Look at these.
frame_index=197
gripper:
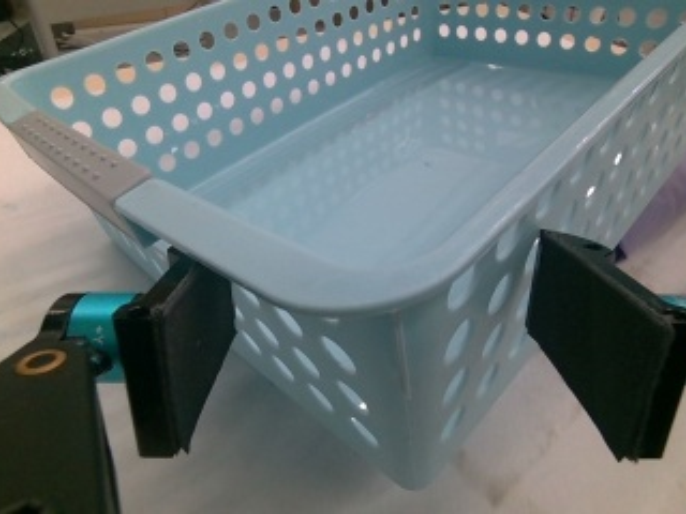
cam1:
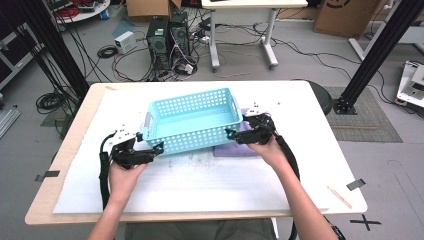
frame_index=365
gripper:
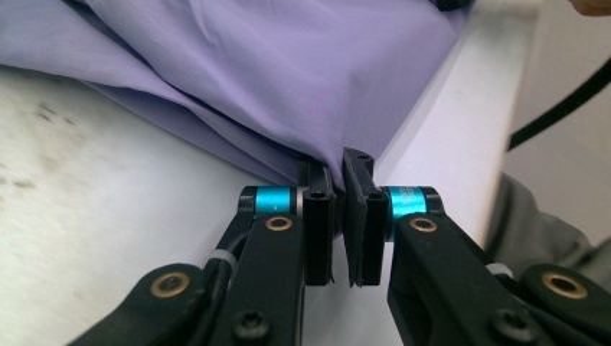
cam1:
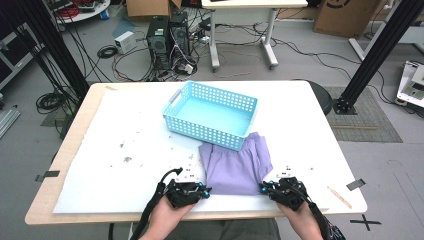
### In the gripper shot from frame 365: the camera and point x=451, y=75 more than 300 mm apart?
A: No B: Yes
A

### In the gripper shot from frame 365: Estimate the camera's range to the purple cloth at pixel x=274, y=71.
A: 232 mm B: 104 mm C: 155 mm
B

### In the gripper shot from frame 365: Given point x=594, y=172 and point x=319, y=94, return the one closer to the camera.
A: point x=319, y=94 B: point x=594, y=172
A

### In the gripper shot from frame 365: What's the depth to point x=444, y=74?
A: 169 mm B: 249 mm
A

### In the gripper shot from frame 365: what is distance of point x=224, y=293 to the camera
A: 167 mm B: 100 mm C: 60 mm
C

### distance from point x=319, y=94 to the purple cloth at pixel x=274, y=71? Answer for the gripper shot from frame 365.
17 mm

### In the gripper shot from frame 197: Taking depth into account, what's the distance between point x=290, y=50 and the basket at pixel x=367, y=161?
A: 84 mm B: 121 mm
A

